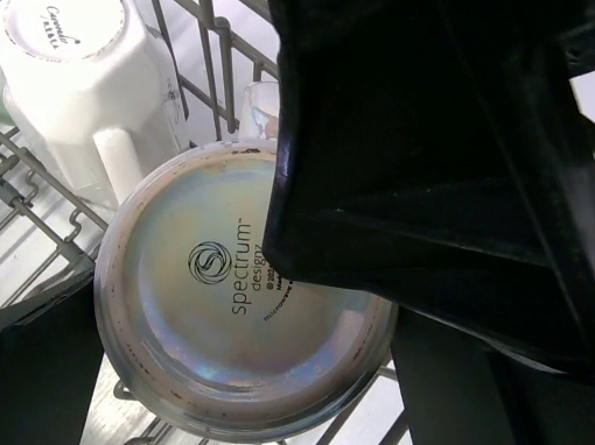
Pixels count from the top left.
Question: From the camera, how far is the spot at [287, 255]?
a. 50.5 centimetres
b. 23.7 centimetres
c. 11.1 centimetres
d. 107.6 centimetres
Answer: c

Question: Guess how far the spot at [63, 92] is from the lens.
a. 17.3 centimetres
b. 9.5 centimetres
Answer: a

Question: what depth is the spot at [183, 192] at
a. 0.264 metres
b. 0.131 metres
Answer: b

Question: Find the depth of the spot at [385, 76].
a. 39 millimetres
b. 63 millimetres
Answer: b

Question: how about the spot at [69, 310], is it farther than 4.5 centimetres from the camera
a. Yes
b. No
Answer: a

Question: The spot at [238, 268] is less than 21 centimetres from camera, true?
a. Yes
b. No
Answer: a

